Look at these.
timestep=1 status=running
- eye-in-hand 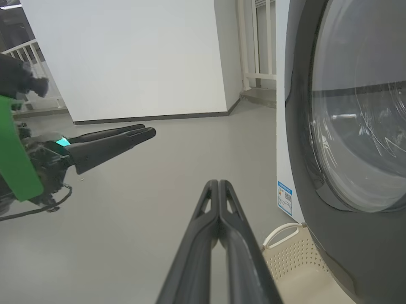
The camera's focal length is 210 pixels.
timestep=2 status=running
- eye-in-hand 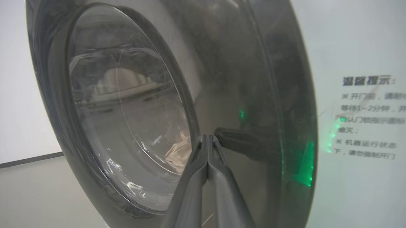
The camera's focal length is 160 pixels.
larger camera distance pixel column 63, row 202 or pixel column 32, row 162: pixel column 32, row 162
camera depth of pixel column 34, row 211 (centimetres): 66
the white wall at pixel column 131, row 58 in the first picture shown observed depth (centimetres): 158
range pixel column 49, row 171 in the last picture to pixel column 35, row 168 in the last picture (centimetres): 18
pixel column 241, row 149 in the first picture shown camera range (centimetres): 107
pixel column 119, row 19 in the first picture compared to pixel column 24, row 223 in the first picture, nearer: pixel column 24, row 223 in the first picture
